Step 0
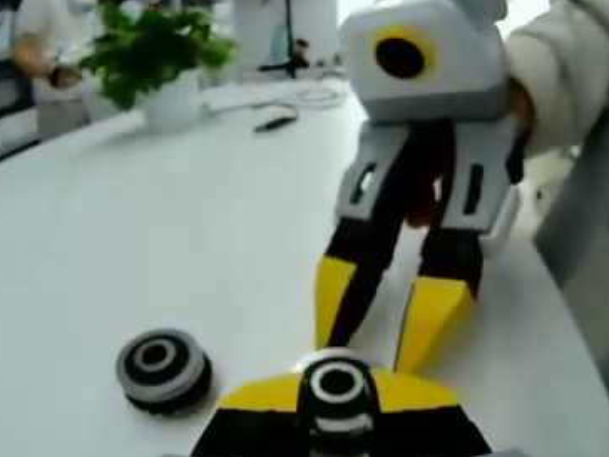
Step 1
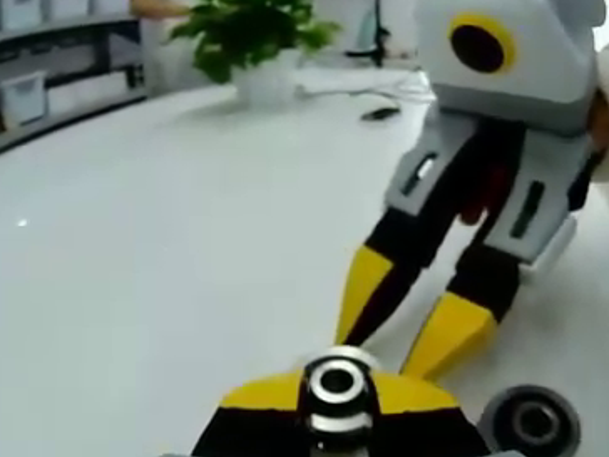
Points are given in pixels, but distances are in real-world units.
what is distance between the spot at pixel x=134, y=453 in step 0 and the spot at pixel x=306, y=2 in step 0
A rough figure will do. ~5538 mm
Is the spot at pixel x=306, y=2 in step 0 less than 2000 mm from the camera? no
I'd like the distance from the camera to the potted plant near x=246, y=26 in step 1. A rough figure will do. ~622 mm
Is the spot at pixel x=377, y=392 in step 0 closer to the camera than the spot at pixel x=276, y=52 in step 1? yes
